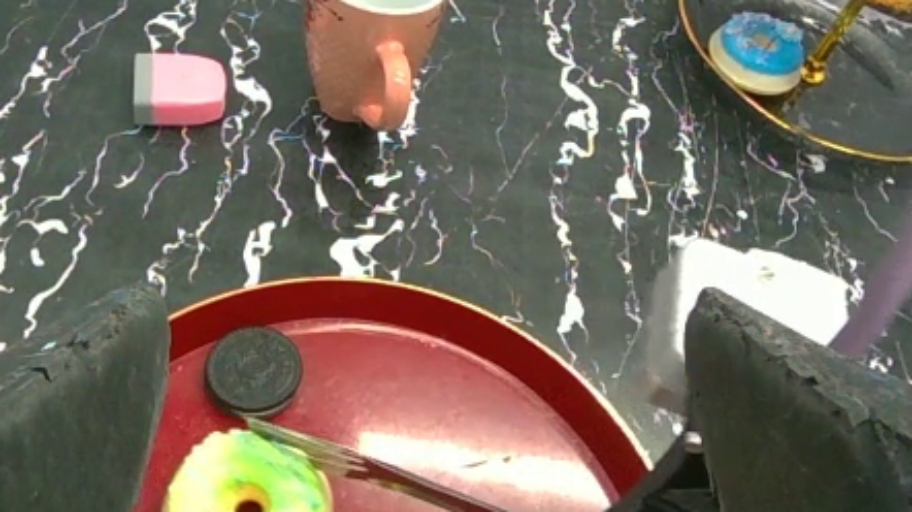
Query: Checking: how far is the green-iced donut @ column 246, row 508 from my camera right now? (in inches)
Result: 15 in.
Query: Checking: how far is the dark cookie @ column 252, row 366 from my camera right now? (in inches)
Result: 17 in.
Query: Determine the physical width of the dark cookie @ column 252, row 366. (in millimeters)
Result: 45 mm.
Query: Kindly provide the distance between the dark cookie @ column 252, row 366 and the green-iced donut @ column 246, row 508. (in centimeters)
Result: 7 cm.
